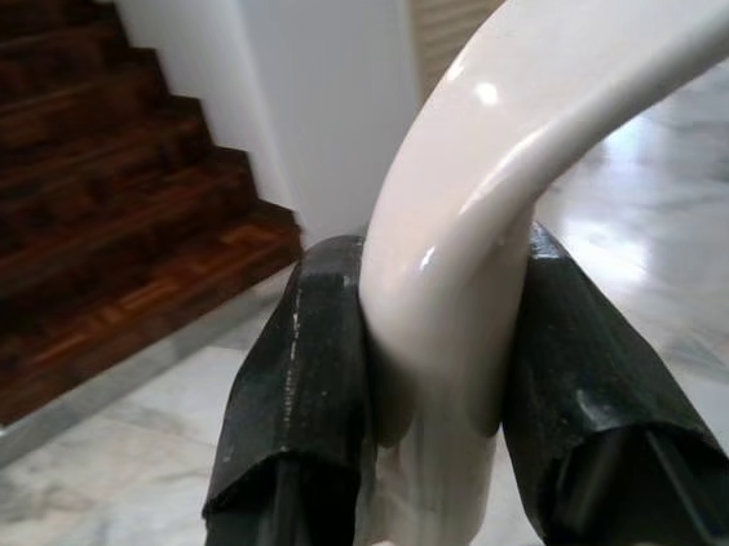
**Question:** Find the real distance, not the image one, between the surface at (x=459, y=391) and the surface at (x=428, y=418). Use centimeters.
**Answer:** About 0.7 centimeters.

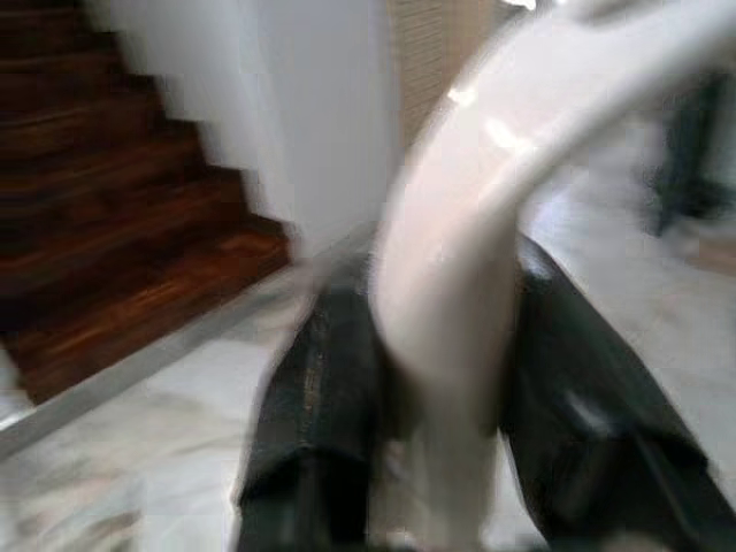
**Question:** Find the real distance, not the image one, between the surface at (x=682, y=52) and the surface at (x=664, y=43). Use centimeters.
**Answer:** About 0.3 centimeters.

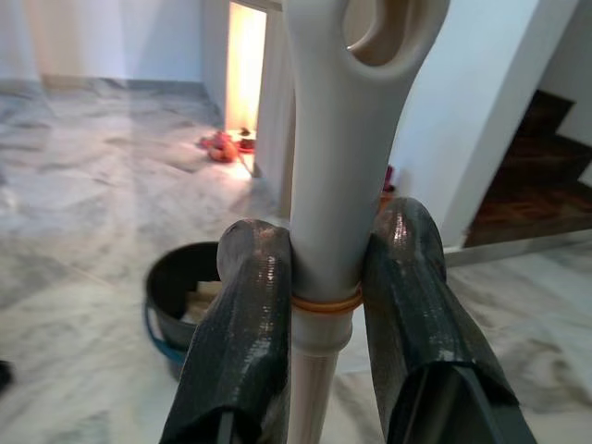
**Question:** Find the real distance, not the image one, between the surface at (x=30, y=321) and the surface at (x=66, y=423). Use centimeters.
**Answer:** About 32.2 centimeters.

